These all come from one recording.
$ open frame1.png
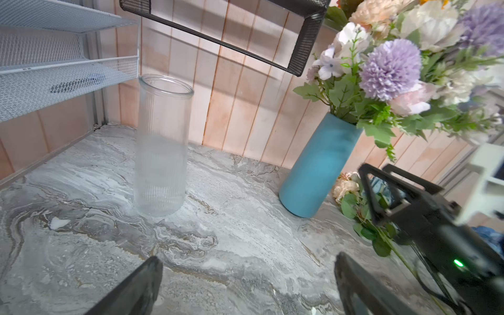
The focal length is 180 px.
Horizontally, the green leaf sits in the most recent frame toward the right.
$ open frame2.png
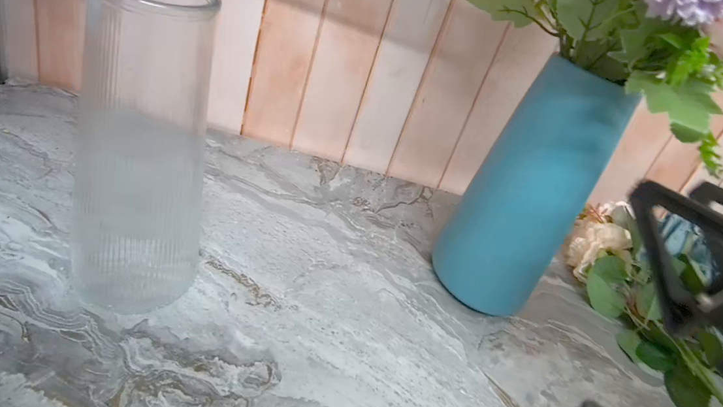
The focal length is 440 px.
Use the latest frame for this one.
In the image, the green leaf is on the right.
